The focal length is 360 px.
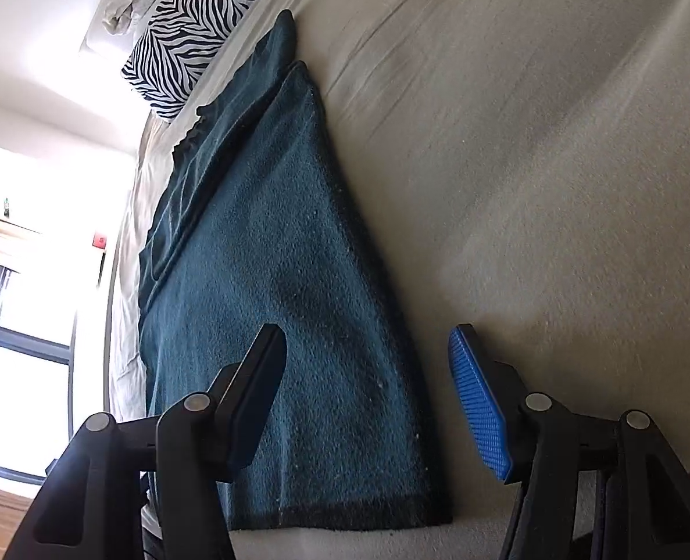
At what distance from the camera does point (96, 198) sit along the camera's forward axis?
7.253ft

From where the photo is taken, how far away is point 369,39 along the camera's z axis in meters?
0.218

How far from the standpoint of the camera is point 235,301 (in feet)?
0.893

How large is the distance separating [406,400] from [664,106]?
152 millimetres

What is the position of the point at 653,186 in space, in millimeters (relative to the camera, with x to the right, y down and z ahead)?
(100, -28, 82)

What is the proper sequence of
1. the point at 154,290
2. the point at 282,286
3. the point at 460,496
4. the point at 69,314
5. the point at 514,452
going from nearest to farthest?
the point at 514,452
the point at 460,496
the point at 282,286
the point at 154,290
the point at 69,314

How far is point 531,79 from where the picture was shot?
0.402 ft

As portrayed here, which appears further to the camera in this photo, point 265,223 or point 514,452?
point 265,223

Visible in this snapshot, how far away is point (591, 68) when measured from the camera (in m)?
0.101

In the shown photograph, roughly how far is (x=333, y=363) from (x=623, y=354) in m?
0.128

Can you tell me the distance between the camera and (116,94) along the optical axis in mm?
1826

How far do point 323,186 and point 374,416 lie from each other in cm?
13.2

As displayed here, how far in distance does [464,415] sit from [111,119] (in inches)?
110.26

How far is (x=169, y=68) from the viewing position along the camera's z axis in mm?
801

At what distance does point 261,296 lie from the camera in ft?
0.787

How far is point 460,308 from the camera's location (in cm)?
13.4

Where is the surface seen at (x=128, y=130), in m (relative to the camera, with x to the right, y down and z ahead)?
(-1.611, -1.031, 2.129)

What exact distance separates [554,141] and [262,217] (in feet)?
0.682

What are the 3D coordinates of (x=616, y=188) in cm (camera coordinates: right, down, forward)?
(9.0, -2.8, 9.2)

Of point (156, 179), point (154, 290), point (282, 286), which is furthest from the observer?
point (156, 179)

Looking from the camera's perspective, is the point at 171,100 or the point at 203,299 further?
the point at 171,100

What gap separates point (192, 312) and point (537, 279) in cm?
32.7

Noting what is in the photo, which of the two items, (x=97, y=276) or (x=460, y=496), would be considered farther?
(x=97, y=276)
